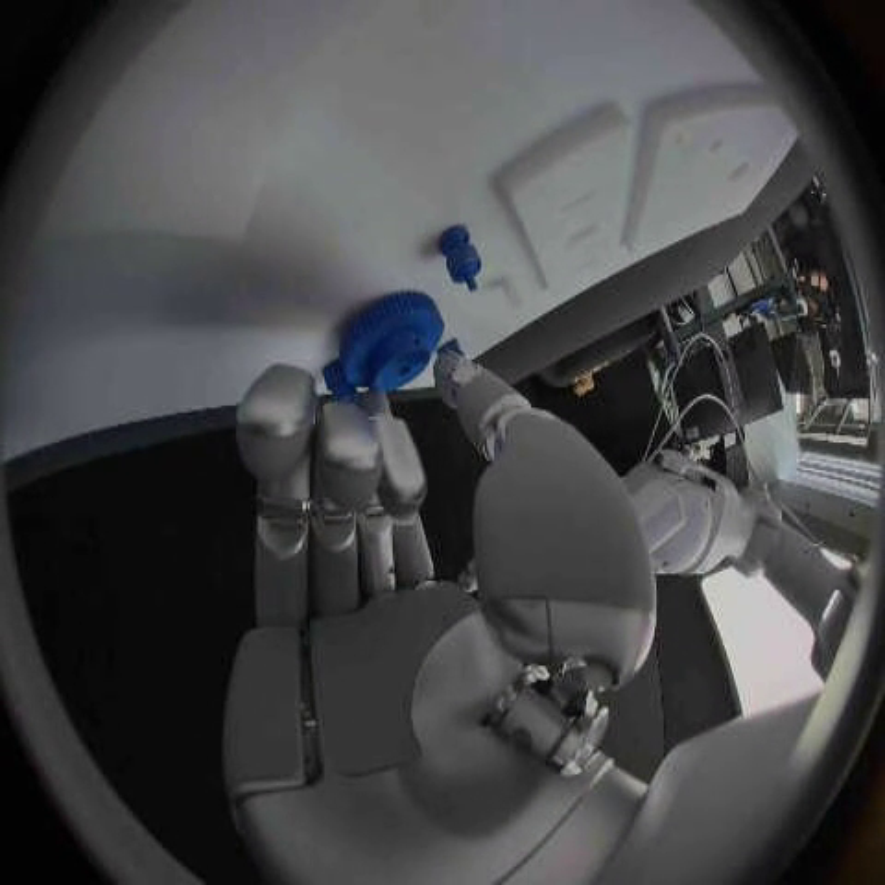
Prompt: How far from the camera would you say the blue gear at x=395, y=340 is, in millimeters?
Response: The depth is 119 millimeters.

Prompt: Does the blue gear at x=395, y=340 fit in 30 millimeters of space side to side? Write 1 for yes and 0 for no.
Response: 0

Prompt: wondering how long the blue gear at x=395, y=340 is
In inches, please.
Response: Probably 2.9 inches.

